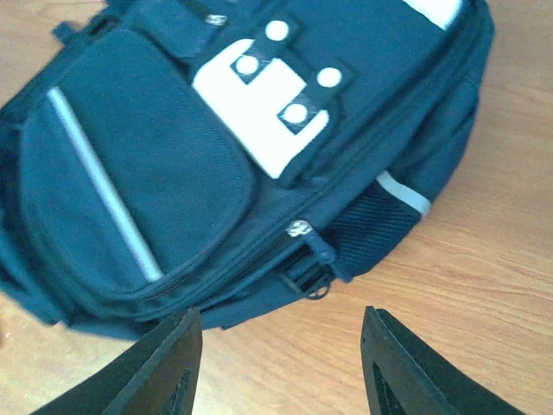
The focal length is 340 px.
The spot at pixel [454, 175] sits 30.7 cm from the camera.
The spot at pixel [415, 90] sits 23.8 cm from the camera.
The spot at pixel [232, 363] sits 29.4 cm from the camera.
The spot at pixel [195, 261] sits 24.5 cm from the camera.
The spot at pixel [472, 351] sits 26.5 cm from the camera.
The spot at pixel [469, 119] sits 24.0 cm from the camera.
